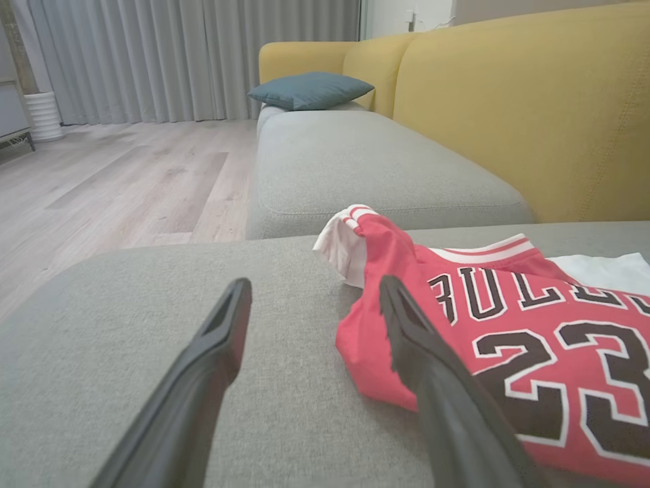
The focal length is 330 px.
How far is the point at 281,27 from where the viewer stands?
3.197m

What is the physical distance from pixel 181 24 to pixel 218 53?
397 millimetres

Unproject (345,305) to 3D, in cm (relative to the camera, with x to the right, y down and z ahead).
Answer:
(1.9, 5.5, 29.4)

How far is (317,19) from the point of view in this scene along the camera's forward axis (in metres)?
3.215

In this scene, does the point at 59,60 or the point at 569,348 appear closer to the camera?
the point at 569,348

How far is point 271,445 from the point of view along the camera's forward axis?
18.6 centimetres

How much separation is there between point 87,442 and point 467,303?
0.265m

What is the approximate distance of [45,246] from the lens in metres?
1.150

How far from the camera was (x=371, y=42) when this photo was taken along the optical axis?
77.58 inches

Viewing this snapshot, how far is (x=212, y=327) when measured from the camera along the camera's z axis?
0.085 m

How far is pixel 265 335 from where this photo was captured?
26.3 centimetres

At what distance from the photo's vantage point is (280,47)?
2575 mm

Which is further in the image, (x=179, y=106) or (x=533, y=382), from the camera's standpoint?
(x=179, y=106)

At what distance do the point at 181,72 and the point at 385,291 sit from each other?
3.836m

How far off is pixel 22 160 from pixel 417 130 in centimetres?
255.7

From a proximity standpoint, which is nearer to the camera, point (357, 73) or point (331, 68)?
point (357, 73)

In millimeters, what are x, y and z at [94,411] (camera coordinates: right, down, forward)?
(-154, 111, 206)

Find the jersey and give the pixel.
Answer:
(530, 304)
